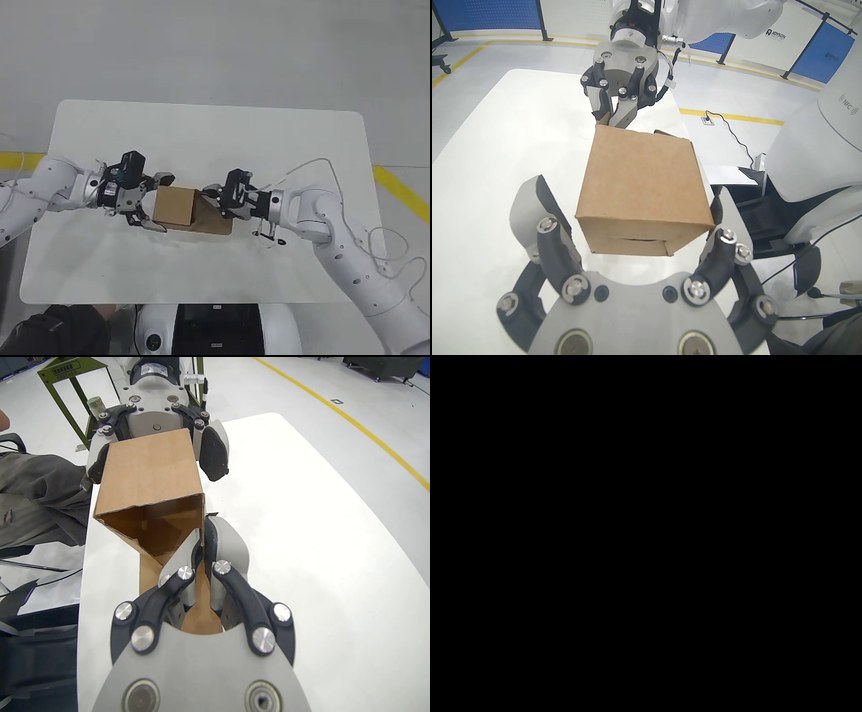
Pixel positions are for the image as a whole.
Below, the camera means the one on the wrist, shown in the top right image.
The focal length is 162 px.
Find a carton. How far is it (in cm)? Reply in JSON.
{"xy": [643, 178], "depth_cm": 9.7}
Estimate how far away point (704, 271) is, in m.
0.065
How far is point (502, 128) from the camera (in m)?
0.371
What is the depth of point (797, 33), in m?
2.368
